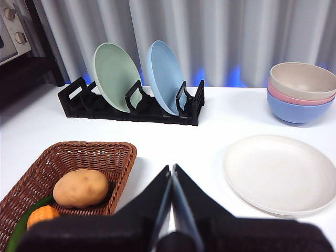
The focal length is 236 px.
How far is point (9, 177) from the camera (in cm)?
52.8
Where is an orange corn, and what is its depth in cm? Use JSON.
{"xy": [42, 214], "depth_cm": 35.2}
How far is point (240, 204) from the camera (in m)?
0.419
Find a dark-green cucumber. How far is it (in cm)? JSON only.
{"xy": [23, 225], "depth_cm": 37.2}
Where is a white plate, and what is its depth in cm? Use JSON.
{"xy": [277, 173], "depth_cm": 46.4}
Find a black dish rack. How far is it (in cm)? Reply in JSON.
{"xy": [131, 108], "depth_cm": 65.9}
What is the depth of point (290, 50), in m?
0.701
